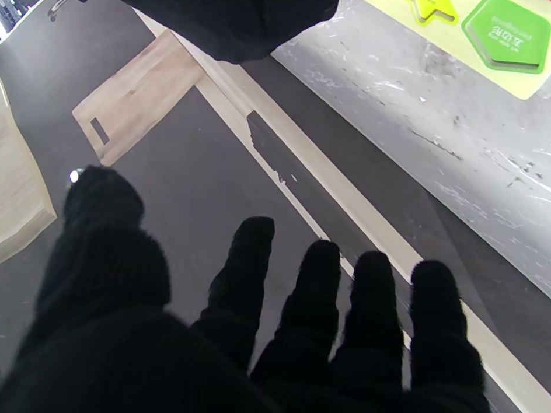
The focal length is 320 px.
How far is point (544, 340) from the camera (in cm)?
38.4
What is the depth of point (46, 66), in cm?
78.0
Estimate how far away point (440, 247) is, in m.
0.451
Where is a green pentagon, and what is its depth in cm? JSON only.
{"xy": [507, 34], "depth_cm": 16.6}
